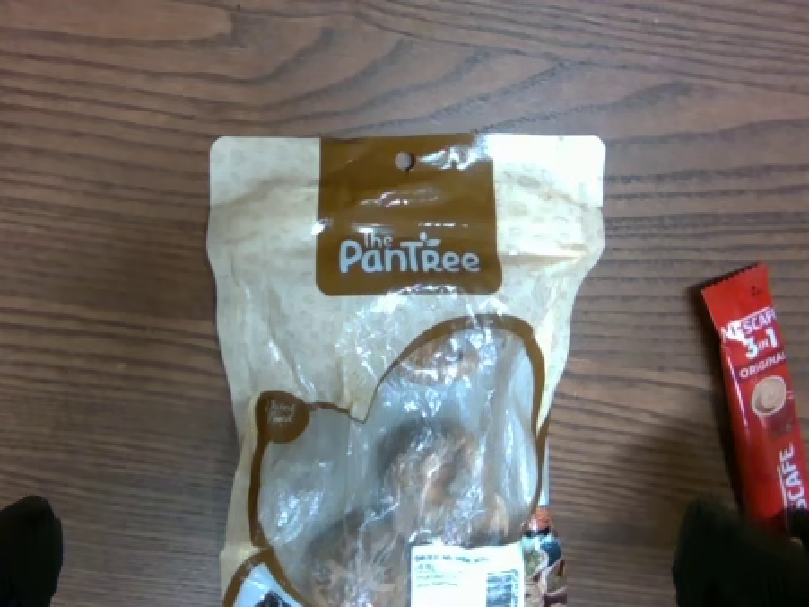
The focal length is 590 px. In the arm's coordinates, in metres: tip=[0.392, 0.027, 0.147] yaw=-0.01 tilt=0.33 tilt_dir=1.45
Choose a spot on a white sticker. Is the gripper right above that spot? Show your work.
White sticker: at (472, 579)
Going straight down, the gripper lands at: (342, 368)
Gap right in the picture ≈ 0.053 m
Gap up in the picture ≈ -0.086 m
Picture right, in the arm's axes = (cos(yaw), sin(yaw)) = (cos(-0.01), sin(-0.01)) = (1.000, -0.010)
Picture up, in the arm's axes = (-sin(yaw), cos(yaw)) = (0.010, 1.000)
Move = gap right × picture right + gap up × picture up = 0.053 × (1.000, -0.010) + (-0.086) × (0.010, 1.000) = (0.052, -0.087) m
Target = tip + move = (0.392, 0.027) + (0.052, -0.087) = (0.444, -0.060) m
Distance to move = √(0.052² + (-0.087)²) = 0.101 m
Lined up (within 0.02 m)? 0.101 ≥ 0.02, so no
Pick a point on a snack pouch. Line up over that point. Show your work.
Snack pouch: at (399, 395)
Going straight down, the gripper lands at: (342, 368)
Gap right in the picture ≈ 0.022 m
Gap up in the picture ≈ -0.011 m
Picture right, in the arm's axes = (cos(yaw), sin(yaw)) = (cos(-0.01), sin(-0.01)) = (1.000, -0.010)
Picture up, in the arm's axes = (-sin(yaw), cos(yaw)) = (0.010, 1.000)
Move = gap right × picture right + gap up × picture up = 0.022 × (1.000, -0.010) + (-0.011) × (0.010, 1.000) = (0.022, -0.011) m
Target = tip + move = (0.392, 0.027) + (0.022, -0.011) = (0.414, 0.016) m
Distance to move = √(0.022² + (-0.011)²) = 0.025 m
Lined up before moving (within 0.02 m)? 0.025 ≥ 0.02, so no
